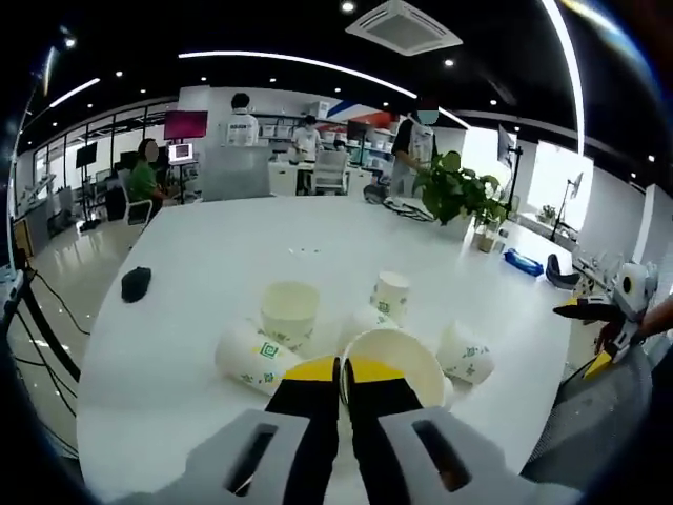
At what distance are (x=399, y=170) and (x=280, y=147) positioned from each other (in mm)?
4023

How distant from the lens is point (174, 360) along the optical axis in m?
0.206

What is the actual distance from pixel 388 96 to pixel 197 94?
497.1cm

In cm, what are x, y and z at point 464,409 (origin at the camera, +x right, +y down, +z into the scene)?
(15.5, 20.0, 19.7)

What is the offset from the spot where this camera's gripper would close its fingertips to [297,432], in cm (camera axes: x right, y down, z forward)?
(-1.0, 0.1, -7.8)

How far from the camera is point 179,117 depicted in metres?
1.786

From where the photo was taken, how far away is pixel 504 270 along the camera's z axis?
0.590 metres

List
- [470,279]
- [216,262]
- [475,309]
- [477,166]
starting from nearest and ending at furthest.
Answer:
[475,309]
[216,262]
[470,279]
[477,166]

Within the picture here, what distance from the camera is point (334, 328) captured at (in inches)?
12.69

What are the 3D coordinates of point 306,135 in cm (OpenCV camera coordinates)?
(-69.1, -228.8, 390.5)

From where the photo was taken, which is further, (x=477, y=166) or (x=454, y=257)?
(x=477, y=166)

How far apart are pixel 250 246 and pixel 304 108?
5.634m

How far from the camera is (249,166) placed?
1.362m

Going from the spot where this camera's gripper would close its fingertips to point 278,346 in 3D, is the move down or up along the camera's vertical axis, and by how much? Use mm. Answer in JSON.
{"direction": "down", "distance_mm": 47}

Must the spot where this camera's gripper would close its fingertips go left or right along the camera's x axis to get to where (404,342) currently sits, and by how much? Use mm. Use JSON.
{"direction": "right", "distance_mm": 44}

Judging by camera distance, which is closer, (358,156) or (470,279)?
(470,279)

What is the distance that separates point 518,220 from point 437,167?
3.223 m

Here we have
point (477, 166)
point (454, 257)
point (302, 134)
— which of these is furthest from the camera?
point (477, 166)

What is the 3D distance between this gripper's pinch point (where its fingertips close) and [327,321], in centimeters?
22.0

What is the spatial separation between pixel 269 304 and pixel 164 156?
3.636 meters

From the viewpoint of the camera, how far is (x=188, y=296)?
32.5cm

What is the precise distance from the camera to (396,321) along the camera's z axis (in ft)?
1.025

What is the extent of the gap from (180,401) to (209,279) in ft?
0.857

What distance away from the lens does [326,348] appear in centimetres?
28.4

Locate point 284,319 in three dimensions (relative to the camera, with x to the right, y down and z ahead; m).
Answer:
(-0.060, 0.071, 0.221)

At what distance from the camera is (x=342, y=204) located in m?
1.039

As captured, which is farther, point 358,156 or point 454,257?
point 358,156
